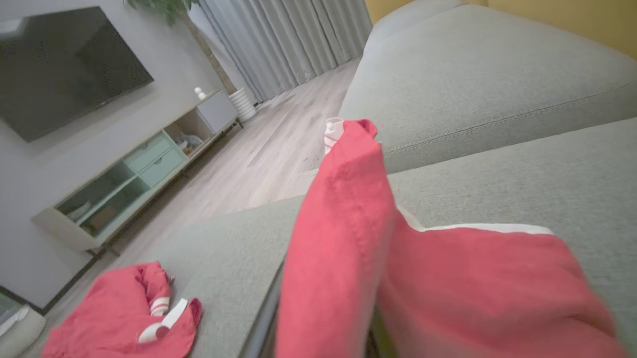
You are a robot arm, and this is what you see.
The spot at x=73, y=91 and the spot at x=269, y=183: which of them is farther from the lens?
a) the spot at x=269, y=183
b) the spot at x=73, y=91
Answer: b
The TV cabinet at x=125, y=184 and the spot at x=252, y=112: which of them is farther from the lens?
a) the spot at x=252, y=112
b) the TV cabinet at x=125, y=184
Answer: a
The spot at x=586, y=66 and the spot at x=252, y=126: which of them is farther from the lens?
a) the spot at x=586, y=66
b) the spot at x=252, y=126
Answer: b
